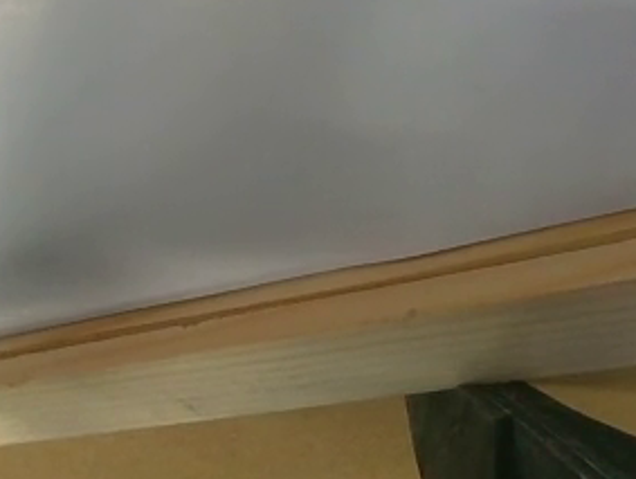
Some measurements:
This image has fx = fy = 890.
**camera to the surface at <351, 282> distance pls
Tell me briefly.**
14.0 cm or so.

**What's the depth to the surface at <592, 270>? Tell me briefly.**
It's roughly 12.2 cm from the lens.

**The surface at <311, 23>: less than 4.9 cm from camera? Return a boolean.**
false

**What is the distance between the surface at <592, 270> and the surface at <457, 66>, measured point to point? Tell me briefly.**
Straight line: 3.2 cm.

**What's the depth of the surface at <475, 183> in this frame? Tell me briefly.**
Close to 12.8 cm.

